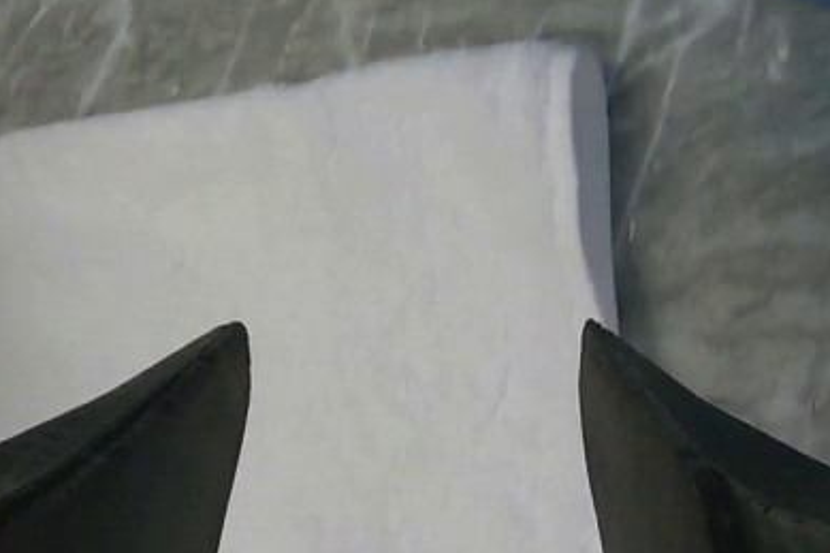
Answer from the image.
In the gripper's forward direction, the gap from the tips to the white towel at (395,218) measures 5.0 in.
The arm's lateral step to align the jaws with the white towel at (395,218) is 0.5 in to the left.
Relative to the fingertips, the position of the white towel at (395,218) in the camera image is higher.
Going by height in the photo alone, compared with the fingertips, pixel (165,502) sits lower.
